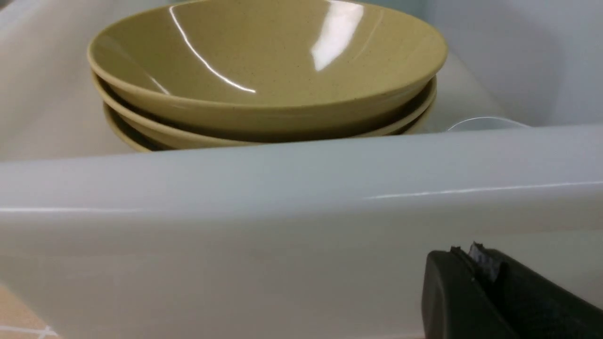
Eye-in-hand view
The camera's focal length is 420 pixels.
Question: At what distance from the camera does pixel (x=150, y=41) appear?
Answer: About 317mm

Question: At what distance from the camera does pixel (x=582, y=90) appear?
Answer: About 319mm

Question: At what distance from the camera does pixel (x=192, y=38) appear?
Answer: About 346mm

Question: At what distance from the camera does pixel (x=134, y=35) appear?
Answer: About 305mm

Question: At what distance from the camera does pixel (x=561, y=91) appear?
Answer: About 344mm

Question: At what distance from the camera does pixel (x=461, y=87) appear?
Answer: About 459mm

